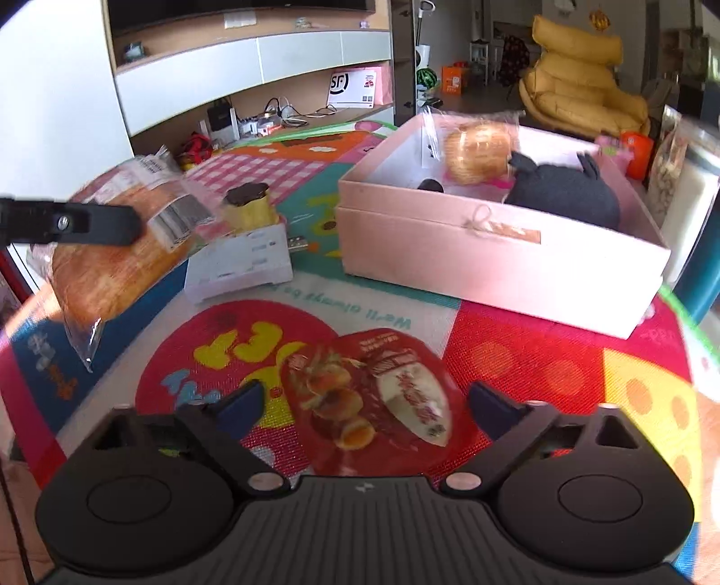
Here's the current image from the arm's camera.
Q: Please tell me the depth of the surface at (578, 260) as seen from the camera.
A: Roughly 151 mm from the viewpoint.
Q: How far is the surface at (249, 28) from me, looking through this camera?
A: I'd say 970 mm.
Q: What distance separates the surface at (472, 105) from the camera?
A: Roughly 2753 mm.
